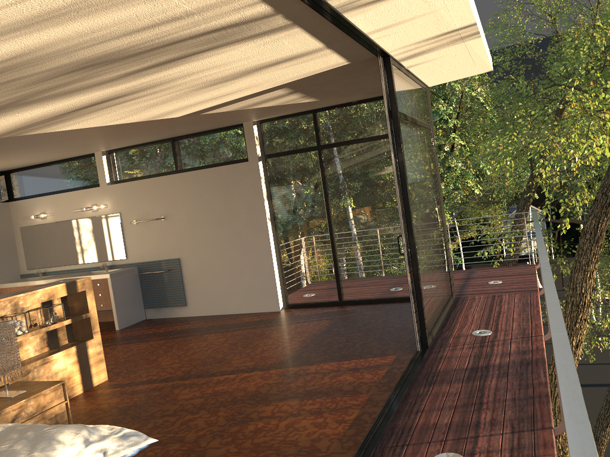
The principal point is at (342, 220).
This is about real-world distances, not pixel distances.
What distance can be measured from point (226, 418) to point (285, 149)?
3855 mm

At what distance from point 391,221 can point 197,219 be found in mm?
2666

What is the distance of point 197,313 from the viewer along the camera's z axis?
7.27 metres

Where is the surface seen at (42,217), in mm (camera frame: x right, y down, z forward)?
(-4486, -47, 7892)

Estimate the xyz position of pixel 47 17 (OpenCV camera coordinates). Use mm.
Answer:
(-1279, -885, 2293)

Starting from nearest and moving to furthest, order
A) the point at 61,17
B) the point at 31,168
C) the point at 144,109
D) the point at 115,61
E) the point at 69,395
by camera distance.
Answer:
the point at 61,17 < the point at 115,61 < the point at 144,109 < the point at 69,395 < the point at 31,168

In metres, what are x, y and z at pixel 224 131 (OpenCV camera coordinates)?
(-1.54, -1.18, 6.94)

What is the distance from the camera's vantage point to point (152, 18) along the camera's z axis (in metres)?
2.57

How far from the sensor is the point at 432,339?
15.4 feet

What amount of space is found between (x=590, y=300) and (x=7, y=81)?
7962mm

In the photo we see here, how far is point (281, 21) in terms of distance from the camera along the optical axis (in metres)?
3.07

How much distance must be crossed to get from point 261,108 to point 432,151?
1.98 m

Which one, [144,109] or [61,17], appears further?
[144,109]

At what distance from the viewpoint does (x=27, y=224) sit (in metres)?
8.14

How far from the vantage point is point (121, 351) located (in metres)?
5.87

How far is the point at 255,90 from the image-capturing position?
4.29 m

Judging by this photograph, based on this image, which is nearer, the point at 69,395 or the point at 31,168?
the point at 69,395

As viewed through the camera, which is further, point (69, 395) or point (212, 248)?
point (212, 248)

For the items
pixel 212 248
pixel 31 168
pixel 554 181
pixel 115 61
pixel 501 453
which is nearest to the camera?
pixel 501 453

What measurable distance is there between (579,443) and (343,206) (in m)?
5.37

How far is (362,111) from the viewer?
6.33 m

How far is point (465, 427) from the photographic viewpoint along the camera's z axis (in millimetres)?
2981

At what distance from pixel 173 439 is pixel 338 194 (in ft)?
12.3
